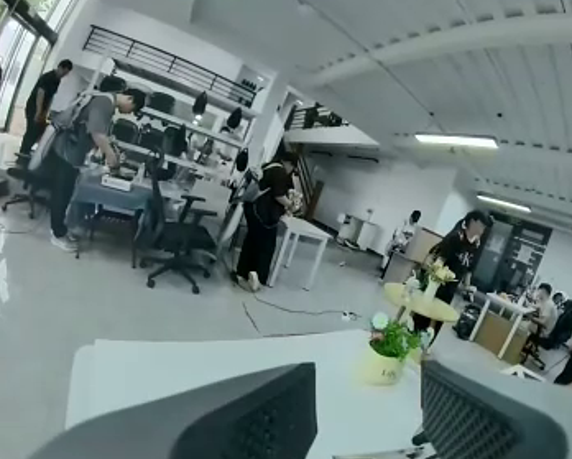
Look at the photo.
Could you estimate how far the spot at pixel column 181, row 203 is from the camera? 2.710 m
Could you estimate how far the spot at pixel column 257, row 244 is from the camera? 2.611 m
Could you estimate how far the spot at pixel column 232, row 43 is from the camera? 3.020 m
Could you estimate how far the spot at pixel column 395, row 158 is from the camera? 4.416 m
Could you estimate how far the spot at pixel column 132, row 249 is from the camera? 2.281 m
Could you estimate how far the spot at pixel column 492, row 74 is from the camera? 1.569 m
